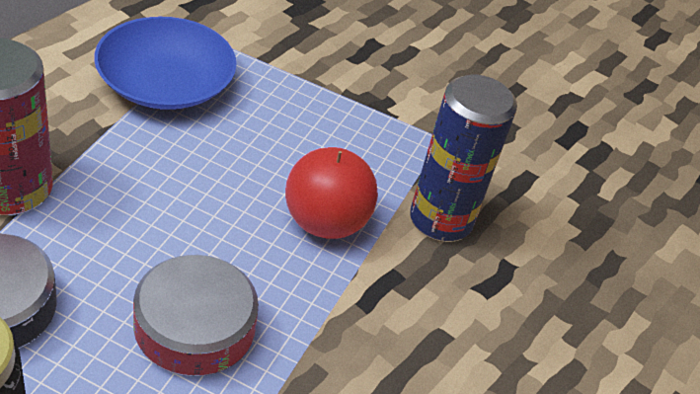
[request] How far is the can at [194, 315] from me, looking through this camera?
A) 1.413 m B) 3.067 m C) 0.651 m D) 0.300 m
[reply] C
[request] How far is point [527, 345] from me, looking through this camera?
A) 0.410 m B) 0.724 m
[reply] B
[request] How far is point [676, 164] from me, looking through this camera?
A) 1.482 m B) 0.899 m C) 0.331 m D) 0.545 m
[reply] B
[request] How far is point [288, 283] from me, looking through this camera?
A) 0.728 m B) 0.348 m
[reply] A
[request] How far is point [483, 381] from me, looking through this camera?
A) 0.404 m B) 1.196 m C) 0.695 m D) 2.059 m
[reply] C
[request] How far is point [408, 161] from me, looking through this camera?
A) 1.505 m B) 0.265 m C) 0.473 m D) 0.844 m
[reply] D
